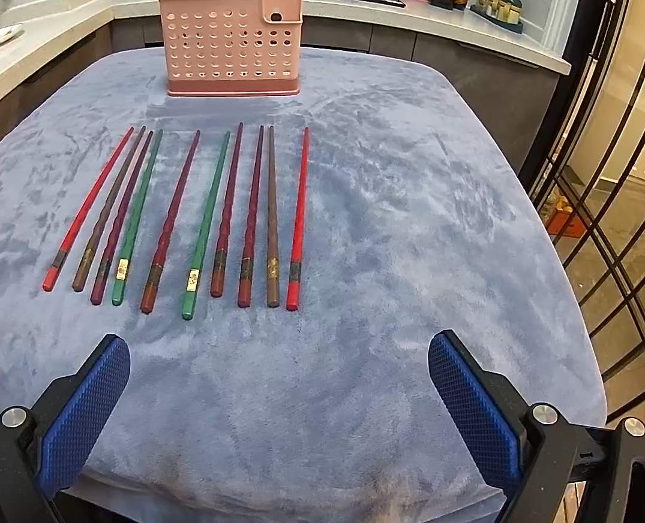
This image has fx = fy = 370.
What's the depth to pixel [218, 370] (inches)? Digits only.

8.5

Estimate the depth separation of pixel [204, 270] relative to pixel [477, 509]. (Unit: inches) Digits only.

3.2

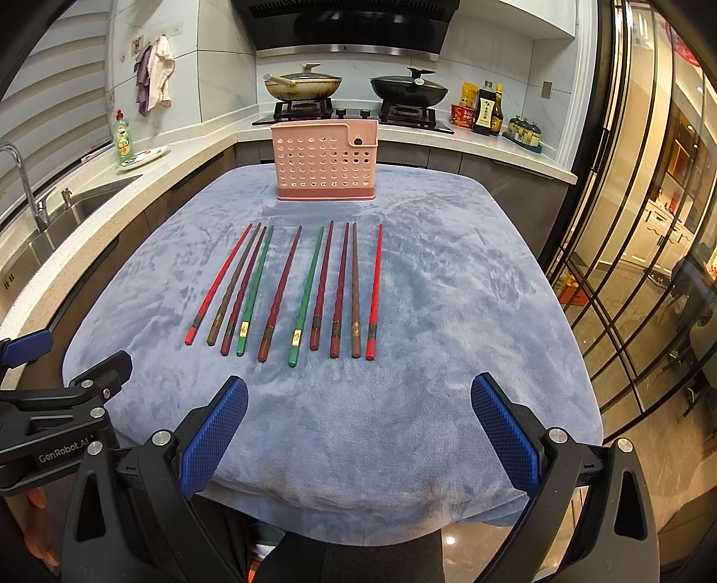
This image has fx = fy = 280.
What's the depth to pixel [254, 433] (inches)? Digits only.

7.7

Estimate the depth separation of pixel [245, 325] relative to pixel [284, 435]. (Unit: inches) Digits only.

2.9

